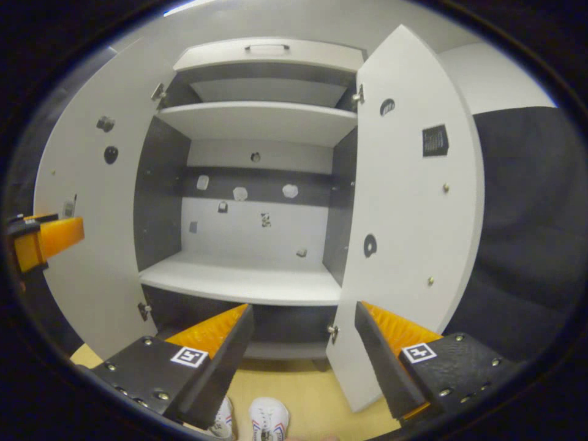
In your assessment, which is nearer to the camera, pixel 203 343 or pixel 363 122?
pixel 203 343

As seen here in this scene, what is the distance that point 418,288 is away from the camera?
159mm

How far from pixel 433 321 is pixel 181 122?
0.642 meters

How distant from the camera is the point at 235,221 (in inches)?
24.01

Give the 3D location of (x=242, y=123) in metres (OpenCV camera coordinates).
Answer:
(-0.136, -0.284, 0.438)

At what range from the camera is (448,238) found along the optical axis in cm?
13.0

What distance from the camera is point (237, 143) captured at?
58.4 centimetres

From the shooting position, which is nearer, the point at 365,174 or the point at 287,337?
the point at 365,174

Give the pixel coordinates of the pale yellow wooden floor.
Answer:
(313, 392)

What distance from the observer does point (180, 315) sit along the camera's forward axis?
0.424 m

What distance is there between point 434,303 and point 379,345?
0.096 meters

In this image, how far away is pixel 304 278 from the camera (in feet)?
1.595

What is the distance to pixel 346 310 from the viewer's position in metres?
0.326

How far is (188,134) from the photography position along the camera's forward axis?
489 mm

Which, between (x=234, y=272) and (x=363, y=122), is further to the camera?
(x=234, y=272)

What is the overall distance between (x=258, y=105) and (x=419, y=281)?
0.441 meters

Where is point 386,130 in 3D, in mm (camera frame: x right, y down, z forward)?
(135, -153, 241)

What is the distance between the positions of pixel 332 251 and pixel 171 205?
19.86 inches
